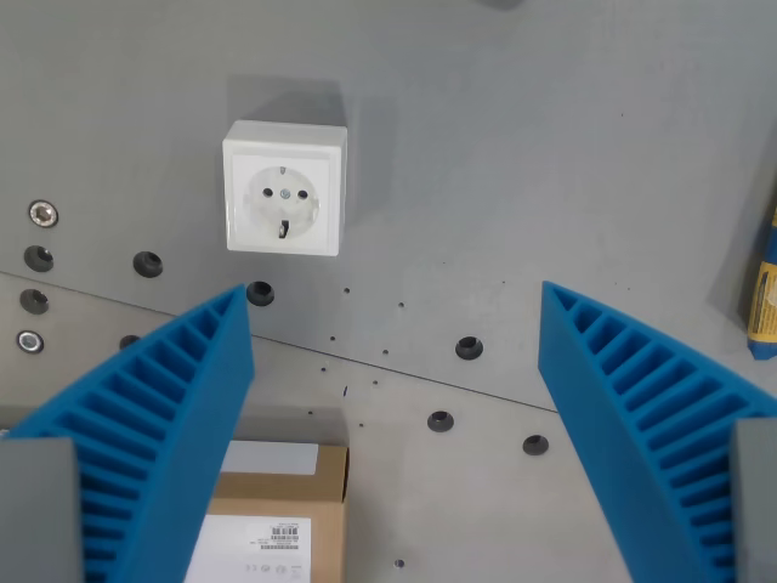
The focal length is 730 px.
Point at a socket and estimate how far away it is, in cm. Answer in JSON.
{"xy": [284, 169], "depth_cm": 38.5}
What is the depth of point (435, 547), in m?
0.56
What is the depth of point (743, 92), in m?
0.41
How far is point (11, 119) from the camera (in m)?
0.42
